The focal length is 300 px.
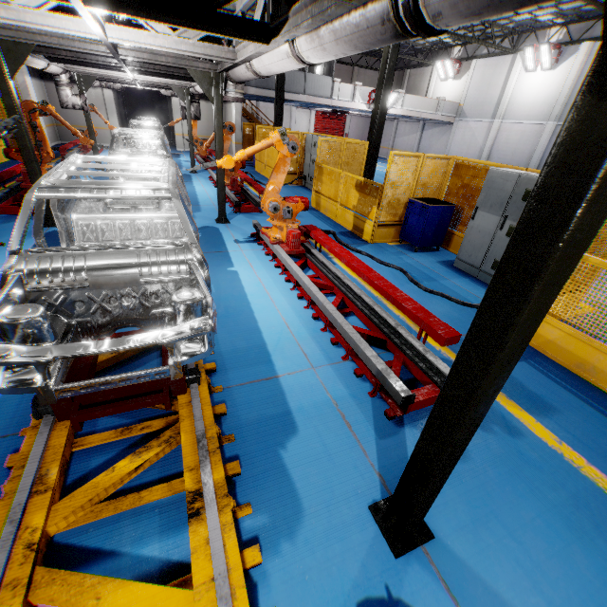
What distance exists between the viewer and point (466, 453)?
2.98 m

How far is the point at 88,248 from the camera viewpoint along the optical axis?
303 centimetres

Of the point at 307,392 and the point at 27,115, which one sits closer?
the point at 307,392

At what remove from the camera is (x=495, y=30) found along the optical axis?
2070cm

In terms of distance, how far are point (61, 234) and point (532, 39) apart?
29.0 metres

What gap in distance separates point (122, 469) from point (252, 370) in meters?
1.61

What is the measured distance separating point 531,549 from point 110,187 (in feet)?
16.6

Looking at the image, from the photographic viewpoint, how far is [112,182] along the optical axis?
11.3ft

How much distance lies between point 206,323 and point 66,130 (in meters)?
24.5

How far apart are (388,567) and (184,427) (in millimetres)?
1903

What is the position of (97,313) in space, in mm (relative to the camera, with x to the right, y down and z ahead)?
(-2078, 100, 3057)

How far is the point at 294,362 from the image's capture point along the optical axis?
3865 millimetres

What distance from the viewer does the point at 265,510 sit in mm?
2377

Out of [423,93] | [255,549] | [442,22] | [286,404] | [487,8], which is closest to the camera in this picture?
[487,8]

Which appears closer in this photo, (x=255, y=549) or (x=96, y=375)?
(x=255, y=549)

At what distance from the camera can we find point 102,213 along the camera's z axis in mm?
4945

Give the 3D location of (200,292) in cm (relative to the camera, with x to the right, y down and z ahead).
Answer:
(-103, -11, 303)

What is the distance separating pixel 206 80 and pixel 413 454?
27.2ft

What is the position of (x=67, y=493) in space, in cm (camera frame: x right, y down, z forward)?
(-182, 147, 235)

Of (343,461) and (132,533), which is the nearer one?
(132,533)

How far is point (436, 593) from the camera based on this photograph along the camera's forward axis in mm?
2047

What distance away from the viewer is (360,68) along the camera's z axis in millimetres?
31625

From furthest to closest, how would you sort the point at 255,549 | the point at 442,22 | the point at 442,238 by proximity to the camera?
1. the point at 442,238
2. the point at 255,549
3. the point at 442,22
